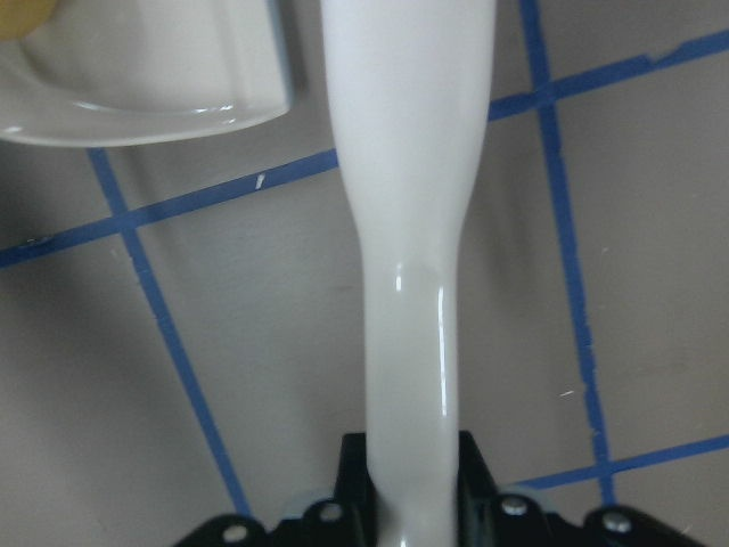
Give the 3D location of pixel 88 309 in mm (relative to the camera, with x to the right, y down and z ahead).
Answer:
(-167, 20, 317)

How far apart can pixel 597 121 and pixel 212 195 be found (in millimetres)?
211

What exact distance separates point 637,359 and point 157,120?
306mm

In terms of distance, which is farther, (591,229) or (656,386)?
(656,386)

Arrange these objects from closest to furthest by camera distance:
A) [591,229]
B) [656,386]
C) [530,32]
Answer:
[530,32], [591,229], [656,386]

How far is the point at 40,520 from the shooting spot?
367mm

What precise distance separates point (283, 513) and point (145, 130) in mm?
258

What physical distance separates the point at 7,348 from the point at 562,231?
1.116ft

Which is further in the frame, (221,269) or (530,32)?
(221,269)

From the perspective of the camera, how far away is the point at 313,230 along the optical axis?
11.77 inches

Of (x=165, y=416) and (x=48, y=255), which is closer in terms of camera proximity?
(x=48, y=255)

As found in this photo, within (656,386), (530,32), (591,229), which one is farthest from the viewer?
(656,386)

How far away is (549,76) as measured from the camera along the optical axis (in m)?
0.271

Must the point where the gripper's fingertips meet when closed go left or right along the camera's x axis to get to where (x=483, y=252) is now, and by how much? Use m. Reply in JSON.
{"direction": "right", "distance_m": 0.054}

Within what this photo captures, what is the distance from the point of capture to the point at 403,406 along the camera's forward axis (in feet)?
0.415

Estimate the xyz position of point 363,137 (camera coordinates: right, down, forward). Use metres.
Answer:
(0.000, -0.032, 0.122)

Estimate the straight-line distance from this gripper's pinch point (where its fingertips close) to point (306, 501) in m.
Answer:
0.220

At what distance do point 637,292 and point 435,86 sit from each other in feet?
0.791

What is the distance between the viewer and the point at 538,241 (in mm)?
297

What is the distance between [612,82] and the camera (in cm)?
27.1

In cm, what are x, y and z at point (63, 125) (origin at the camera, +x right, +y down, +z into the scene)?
(-16.1, -7.9, 28.0)

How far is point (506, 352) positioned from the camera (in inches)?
12.54

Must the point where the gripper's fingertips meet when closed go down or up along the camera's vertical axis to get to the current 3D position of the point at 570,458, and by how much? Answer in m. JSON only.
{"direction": "down", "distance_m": 0.060}

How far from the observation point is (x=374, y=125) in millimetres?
120

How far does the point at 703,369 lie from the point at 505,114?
198 millimetres

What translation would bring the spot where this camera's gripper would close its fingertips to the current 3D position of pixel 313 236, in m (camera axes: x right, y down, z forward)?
(-0.042, -0.080, 0.139)

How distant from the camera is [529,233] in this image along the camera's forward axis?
0.970 ft
